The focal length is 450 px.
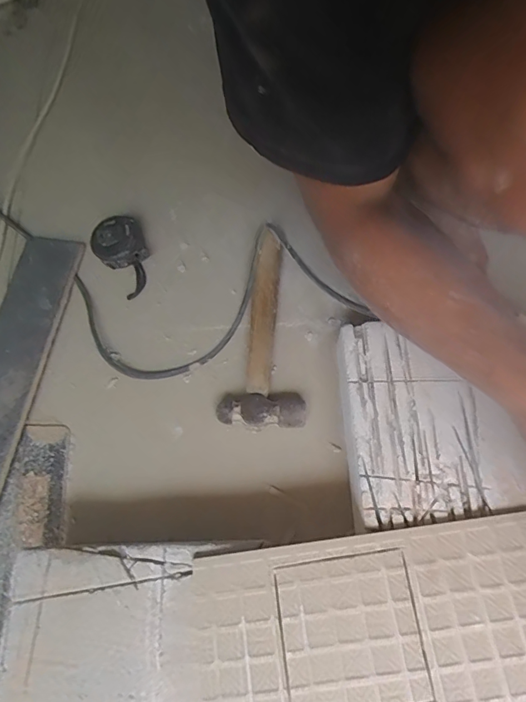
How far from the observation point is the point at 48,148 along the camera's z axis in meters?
0.690

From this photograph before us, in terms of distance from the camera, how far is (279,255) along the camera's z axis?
0.566 meters

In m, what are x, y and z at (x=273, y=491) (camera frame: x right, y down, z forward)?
(0.012, 0.150, 0.478)

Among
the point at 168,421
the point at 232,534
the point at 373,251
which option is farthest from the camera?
the point at 168,421

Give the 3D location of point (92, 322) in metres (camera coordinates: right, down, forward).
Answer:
(-0.210, -0.034, 0.548)

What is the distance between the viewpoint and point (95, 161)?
776mm

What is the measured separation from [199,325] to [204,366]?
53 millimetres

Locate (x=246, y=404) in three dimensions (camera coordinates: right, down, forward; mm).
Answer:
(-18, 58, 487)

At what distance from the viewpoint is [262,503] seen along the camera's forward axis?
1.554ft

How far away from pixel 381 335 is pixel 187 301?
243 millimetres

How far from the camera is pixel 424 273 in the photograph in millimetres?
322

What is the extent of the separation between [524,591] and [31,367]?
0.530 m

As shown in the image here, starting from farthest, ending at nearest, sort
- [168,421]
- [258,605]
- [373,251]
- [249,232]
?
[249,232] > [168,421] > [258,605] > [373,251]

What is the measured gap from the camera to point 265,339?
51.7 cm

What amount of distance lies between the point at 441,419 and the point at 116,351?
0.368 metres

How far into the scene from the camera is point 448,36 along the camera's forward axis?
213 mm

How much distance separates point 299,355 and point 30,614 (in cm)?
35.7

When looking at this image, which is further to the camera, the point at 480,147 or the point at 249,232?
the point at 249,232

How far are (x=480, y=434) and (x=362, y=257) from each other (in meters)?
0.213

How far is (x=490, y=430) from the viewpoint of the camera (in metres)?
0.422

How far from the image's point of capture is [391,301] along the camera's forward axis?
333mm

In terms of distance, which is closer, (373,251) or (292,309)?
(373,251)
